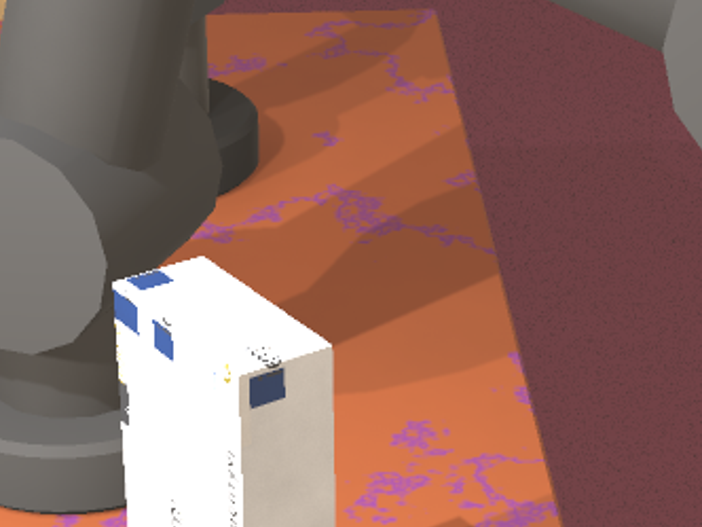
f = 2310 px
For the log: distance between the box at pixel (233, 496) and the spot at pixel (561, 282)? 1904 mm
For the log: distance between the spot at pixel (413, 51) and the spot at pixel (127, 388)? 712 mm
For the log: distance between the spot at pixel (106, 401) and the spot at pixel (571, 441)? 1379 mm
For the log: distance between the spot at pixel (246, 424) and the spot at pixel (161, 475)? 75 mm
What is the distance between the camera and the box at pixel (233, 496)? 809 mm
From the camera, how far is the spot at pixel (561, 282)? 2690 mm
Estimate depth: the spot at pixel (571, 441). 2361 mm
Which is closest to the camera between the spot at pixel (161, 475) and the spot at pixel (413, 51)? the spot at pixel (161, 475)
